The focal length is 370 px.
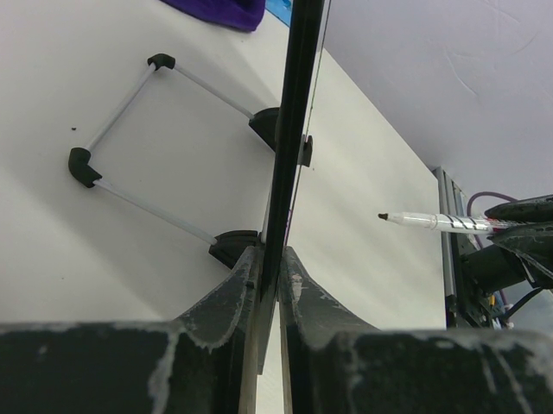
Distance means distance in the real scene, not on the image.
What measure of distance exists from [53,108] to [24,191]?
6.5 centimetres

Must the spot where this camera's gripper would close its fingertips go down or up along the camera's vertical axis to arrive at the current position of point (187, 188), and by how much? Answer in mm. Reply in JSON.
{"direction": "up", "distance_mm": 32}

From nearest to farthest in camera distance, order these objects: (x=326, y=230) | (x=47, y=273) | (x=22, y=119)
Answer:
(x=47, y=273), (x=22, y=119), (x=326, y=230)

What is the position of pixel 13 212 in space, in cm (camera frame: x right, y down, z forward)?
(-13.0, 0.3, 18.2)

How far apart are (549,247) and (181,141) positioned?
10.14 inches

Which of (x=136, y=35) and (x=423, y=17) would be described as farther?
(x=423, y=17)

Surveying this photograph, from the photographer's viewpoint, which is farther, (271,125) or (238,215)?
(271,125)

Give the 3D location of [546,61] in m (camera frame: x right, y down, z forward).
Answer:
(0.464, -0.251, 0.638)

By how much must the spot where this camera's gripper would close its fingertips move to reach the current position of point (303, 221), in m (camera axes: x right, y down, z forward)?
(0.028, -0.006, 0.201)

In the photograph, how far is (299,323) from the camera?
0.245 ft

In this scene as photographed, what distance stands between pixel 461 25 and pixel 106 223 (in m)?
0.687

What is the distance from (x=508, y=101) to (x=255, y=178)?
598mm

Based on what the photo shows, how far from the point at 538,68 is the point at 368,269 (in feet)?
1.780

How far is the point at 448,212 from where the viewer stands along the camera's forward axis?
661 mm

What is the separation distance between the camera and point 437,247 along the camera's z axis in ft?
1.797

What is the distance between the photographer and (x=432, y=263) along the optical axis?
1.665ft

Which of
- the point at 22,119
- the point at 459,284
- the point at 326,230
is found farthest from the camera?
the point at 459,284

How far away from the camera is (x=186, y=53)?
35.8 centimetres

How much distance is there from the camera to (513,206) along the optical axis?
8.56 inches

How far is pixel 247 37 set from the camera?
468 millimetres

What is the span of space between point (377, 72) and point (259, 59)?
0.354 meters

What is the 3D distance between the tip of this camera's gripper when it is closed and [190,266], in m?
0.104

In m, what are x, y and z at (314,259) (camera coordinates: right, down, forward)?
(0.033, 0.046, 0.331)

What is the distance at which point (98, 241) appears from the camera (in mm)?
204

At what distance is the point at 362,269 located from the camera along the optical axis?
1.235ft

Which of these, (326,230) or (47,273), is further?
(326,230)

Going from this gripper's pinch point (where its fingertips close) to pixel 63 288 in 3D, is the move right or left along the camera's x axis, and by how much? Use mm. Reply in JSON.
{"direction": "left", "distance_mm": 101}
